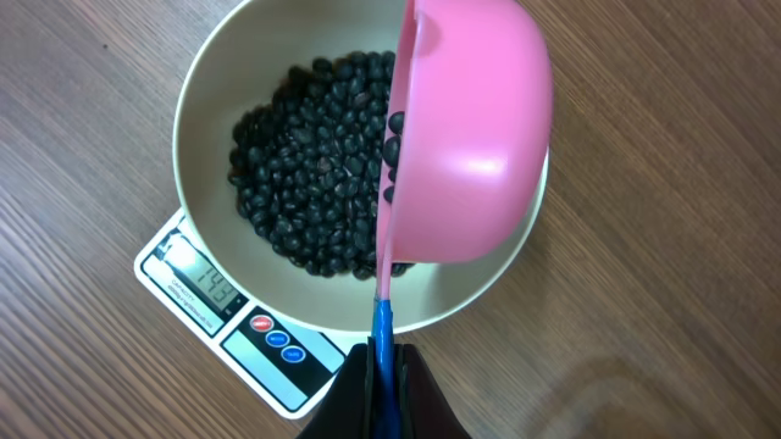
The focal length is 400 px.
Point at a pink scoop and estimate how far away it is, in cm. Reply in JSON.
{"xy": [472, 79], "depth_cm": 7.4}
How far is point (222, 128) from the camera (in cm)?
19.8
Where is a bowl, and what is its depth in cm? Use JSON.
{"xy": [275, 34], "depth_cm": 19.1}
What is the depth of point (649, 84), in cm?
28.8
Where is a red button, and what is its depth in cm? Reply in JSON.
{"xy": [261, 322], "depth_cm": 25.5}
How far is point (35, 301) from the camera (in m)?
0.269
